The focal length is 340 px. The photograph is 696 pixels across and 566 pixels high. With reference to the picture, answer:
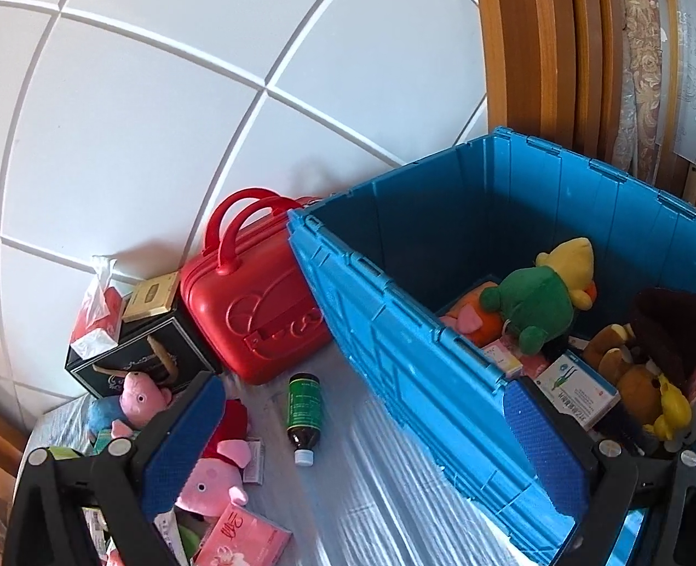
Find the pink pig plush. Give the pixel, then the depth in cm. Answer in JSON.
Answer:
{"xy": [211, 479], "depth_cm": 37.8}

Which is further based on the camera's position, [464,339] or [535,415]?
[464,339]

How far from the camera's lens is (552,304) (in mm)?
417

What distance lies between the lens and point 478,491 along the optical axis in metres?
0.261

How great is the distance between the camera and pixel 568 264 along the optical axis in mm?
417

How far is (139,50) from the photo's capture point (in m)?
0.356

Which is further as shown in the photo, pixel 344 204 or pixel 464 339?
pixel 344 204

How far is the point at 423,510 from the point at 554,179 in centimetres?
52.7

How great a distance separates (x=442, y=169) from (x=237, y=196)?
318 millimetres

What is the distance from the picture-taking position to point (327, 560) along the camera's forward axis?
333 millimetres

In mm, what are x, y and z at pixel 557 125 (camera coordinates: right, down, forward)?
(452, -344, 570)

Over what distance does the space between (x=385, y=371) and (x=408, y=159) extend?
1.659 ft

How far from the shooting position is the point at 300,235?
37.9cm

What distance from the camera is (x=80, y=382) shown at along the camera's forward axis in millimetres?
475

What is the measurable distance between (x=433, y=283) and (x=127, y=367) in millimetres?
583

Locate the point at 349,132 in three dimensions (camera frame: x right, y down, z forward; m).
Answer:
(0.001, -0.281, 0.588)

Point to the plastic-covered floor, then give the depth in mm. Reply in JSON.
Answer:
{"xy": [362, 512], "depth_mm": 384}

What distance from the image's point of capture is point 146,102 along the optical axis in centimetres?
41.1

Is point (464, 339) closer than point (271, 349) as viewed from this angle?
Yes

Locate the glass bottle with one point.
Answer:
(304, 410)
